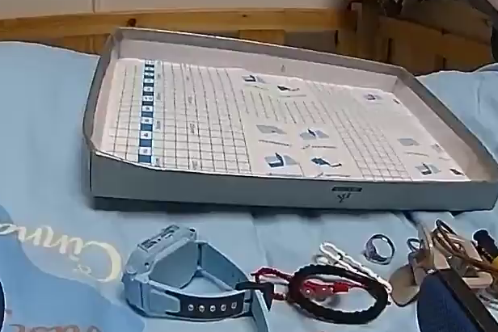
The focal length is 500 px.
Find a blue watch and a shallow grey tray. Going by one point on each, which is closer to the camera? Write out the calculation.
Blue watch: at (171, 258), depth ~ 27.4 cm
Shallow grey tray: at (113, 178), depth ~ 33.1 cm
Compare the depths: 27.4 < 33.1
Closer to the camera: blue watch
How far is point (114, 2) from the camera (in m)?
1.24
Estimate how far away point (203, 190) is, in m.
0.34
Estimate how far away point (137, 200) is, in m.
0.36
